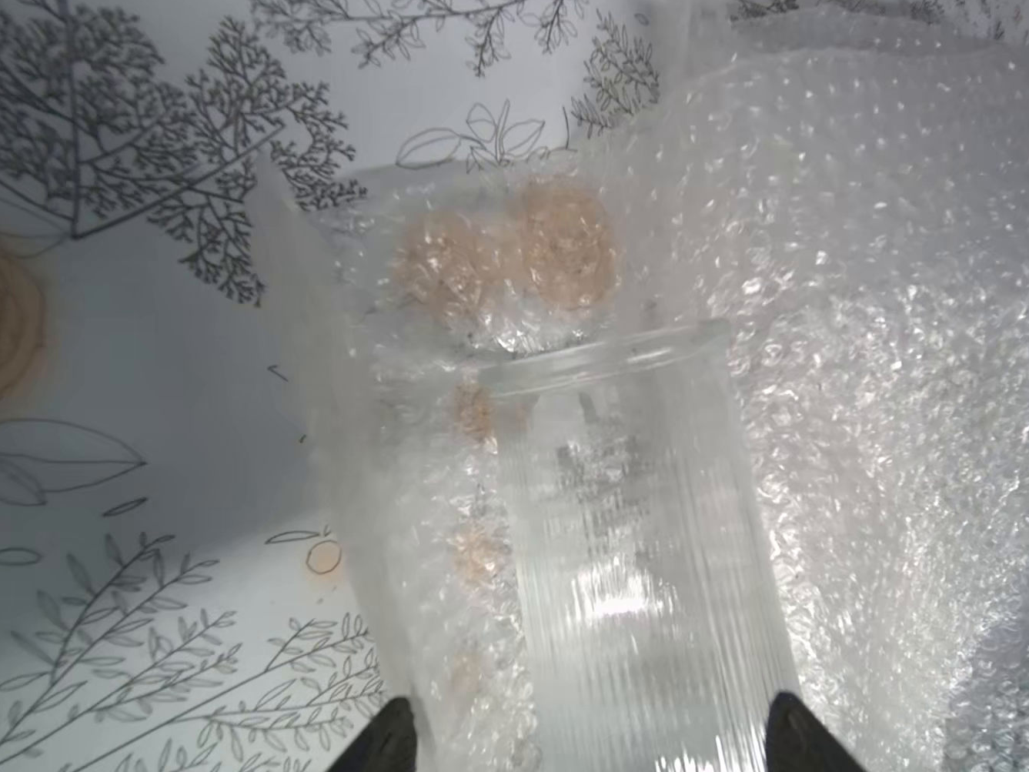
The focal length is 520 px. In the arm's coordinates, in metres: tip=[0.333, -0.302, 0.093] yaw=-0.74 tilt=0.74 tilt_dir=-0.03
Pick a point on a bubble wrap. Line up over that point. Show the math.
Bubble wrap: pixel (918, 381)
Spot straight below the gripper: (447, 604)
Offset right in the image ≈ 0.143 m
Offset up in the image ≈ 0.063 m
Image right, in the arm's axes = (cos(yaw), sin(yaw)) = (cos(-0.74), sin(-0.74)) = (0.738, -0.674)
Image up, in the arm's axes = (-sin(yaw), cos(yaw)) = (0.674, 0.738)
Move = offset right * image right + offset up * image up = 0.143 * (0.738, -0.674) + 0.063 * (0.674, 0.738) = (0.148, -0.050) m
New position = tip + move = (0.333, -0.302) + (0.148, -0.050) = (0.481, -0.352) m
Length of the move = sqrt(0.148^2 + (-0.050)^2) = 0.156 m
Lined up to begin with (within 0.02 m)? 0.156 >= 0.02, so no
